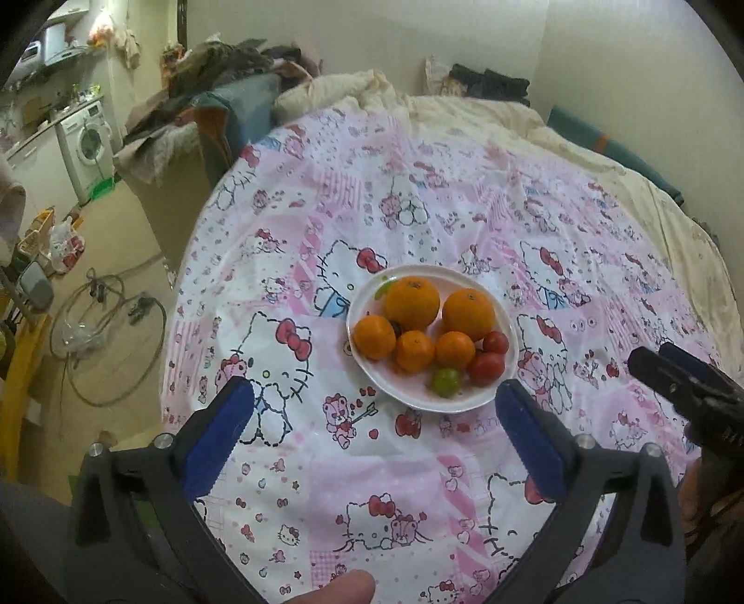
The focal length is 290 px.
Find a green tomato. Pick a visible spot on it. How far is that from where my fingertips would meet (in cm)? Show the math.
Where the fingertips would meet: pixel (373, 372), depth ≈ 13.1 cm
Green tomato: pixel (445, 380), depth ≈ 26.7 cm
Ahead = object depth − fingertip depth = 26.7 − 13.1 = 13.6 cm
Right of the fingertips ≈ 7.1 cm
Down from the fingertips ≈ 4.6 cm
Distance = √(ahead² + right² + down²) = √(13.6² + 7.1² + 4.6²) = 16.0 cm
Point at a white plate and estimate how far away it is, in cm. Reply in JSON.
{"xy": [409, 389], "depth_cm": 27.6}
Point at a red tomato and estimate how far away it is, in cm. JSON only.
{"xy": [487, 368], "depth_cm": 27.1}
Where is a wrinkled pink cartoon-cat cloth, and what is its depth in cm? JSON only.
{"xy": [337, 479], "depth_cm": 20.4}
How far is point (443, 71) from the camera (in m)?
1.17
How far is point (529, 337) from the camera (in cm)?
31.5
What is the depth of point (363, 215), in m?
0.45
